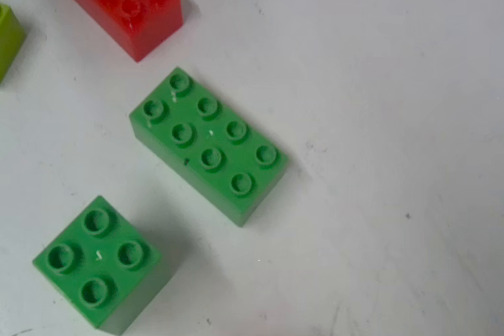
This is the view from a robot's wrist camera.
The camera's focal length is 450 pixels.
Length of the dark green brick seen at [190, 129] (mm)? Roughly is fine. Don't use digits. Sixty-four millimetres
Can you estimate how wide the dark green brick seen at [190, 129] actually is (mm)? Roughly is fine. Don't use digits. Thirty-four millimetres
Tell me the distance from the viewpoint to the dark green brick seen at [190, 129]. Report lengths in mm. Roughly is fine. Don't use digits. One hundred eighty-nine millimetres
